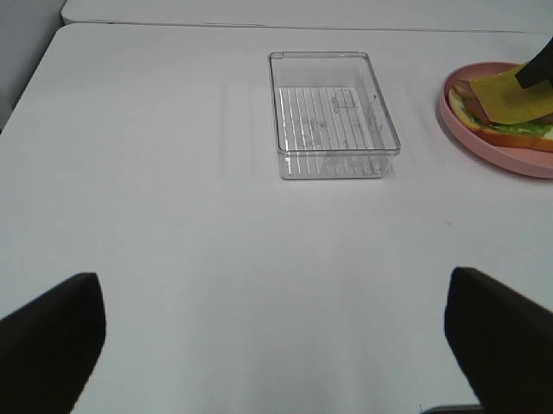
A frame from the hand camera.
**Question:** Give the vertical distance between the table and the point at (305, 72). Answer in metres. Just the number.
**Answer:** 0.020

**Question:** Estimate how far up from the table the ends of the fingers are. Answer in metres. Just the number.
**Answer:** 0.241

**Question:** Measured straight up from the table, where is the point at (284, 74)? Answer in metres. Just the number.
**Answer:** 0.016

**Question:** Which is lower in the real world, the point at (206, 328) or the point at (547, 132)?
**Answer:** point at (206, 328)

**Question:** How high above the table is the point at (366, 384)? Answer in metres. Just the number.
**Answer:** 0.000

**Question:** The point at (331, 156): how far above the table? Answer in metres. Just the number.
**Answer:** 0.031

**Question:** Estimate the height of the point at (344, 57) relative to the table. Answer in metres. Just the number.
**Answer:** 0.045

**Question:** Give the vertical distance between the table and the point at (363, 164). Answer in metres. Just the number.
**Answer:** 0.017

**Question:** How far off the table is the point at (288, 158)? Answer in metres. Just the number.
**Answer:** 0.021

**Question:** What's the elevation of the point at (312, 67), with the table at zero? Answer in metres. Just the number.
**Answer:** 0.027

